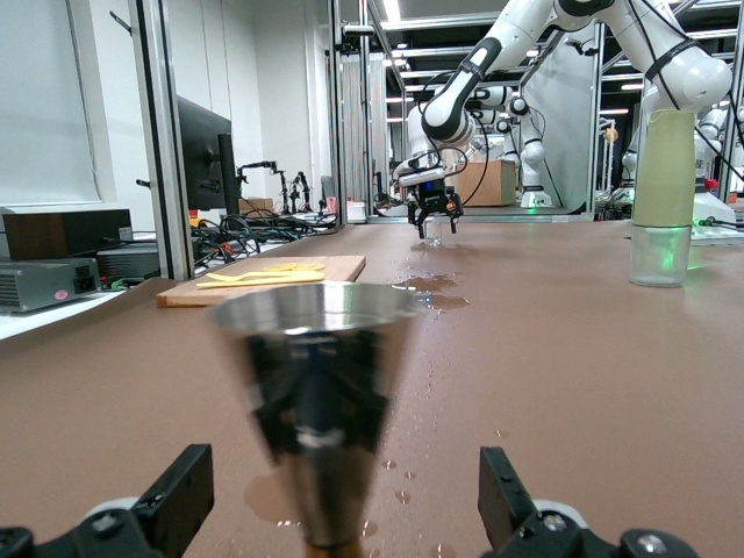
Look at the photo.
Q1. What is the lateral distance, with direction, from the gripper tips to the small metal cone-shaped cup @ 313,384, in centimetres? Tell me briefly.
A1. About 0.7 centimeters left.

